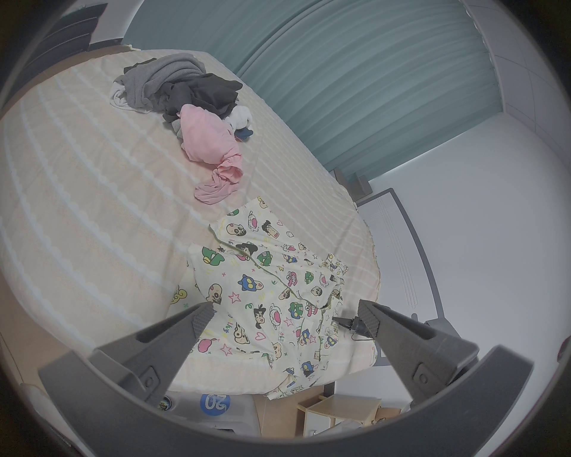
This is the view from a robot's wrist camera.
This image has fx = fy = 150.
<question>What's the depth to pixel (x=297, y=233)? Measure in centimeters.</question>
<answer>About 57.9 centimeters from the camera.</answer>
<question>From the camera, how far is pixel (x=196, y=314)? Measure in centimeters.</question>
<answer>It's 7.5 centimeters away.</answer>
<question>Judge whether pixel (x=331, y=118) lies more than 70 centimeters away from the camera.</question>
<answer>Yes.</answer>
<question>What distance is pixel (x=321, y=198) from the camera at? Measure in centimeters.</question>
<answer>93.2 centimeters from the camera.</answer>
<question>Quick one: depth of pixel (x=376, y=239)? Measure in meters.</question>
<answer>1.218 meters.</answer>
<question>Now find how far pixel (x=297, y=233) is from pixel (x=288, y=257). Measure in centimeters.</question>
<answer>I'd say 13.8 centimeters.</answer>
